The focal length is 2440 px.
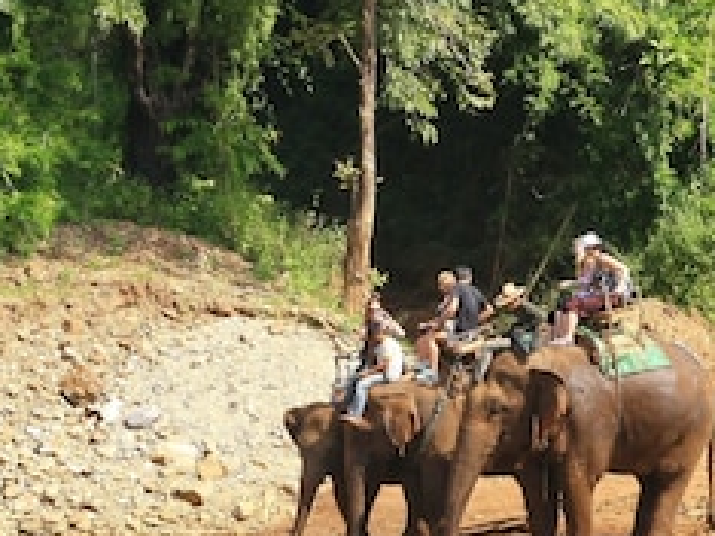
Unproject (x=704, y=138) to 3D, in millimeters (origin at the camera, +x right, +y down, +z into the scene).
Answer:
(4736, -1769, 33747)

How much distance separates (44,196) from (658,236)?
8.88 metres

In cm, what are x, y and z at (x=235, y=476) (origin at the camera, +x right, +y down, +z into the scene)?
(-122, 210, 2452)

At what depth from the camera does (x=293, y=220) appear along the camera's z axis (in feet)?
105

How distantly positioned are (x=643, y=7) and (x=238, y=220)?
691 cm

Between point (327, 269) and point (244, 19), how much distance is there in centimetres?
332

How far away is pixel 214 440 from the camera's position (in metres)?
25.0

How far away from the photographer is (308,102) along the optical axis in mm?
36304

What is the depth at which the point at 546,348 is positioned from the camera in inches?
812

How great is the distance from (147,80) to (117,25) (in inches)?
37.7

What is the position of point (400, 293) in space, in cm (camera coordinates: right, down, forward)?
(61, 37, 3503)

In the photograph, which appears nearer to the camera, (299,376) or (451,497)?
(451,497)

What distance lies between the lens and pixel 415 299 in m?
34.7

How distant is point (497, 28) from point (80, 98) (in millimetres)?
5740

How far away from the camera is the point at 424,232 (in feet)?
119

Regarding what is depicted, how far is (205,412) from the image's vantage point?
996 inches

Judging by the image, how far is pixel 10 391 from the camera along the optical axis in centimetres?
2524

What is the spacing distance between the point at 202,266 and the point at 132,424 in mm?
4909

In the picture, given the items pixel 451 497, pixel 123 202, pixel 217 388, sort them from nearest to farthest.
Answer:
pixel 451 497
pixel 217 388
pixel 123 202

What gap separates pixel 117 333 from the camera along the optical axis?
26501 millimetres

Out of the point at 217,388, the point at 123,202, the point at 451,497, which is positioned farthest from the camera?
the point at 123,202

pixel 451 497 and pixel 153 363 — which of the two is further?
pixel 153 363
